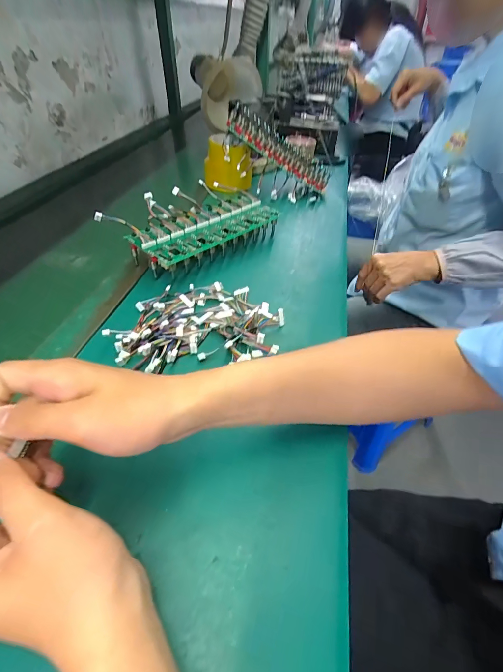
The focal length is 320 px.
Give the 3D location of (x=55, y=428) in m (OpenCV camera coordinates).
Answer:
(-0.113, 0.053, 0.187)

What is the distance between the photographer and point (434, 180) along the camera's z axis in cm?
55.2

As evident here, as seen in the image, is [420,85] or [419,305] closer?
[419,305]

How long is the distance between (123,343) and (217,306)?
4.96 inches

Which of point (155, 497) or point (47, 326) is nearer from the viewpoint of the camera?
point (155, 497)

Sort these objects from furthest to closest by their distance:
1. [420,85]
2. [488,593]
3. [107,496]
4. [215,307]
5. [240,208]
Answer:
1. [420,85]
2. [240,208]
3. [215,307]
4. [488,593]
5. [107,496]

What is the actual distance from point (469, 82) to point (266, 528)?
0.715 m

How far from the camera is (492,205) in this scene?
0.531 metres

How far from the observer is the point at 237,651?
0.201 m

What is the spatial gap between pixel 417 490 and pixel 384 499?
531 millimetres

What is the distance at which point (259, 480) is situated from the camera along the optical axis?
0.920 feet

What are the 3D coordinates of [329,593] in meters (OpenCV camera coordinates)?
(0.054, 0.178, 0.224)

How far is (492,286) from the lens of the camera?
528mm

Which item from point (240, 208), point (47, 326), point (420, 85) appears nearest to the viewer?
point (47, 326)

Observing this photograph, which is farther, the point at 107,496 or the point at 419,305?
the point at 419,305

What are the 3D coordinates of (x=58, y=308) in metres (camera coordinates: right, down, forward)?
(-0.301, -0.042, 0.504)

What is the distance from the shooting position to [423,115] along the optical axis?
1.604 meters

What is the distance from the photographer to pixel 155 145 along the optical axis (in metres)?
1.286

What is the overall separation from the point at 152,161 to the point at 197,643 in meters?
1.443

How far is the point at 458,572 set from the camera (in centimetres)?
30.4

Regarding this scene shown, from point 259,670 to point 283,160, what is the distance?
78.0 centimetres

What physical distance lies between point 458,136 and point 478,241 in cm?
17.1

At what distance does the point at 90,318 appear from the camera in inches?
16.53
